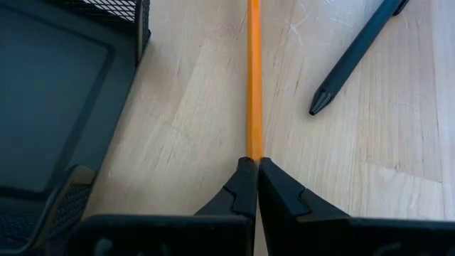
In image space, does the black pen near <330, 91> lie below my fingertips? No.
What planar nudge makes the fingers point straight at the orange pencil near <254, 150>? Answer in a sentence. In the plane perpendicular to the gripper's axis, the tool must move to align with the orange pencil near <254, 150> by 0.1 inches right and 0.3 inches up.
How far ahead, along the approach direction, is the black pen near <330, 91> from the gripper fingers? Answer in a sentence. For the fingertips to be even with the black pen near <330, 91>, the arm must advance 0.9 inches.
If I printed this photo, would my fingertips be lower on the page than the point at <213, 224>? No.
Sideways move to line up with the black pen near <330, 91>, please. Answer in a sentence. The side-to-side move that centers the gripper on the black pen near <330, 91> is 1.7 inches right.
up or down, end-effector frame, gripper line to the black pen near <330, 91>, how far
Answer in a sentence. To line the gripper up with the black pen near <330, 91> in its own frame, it must move 1.3 inches up.
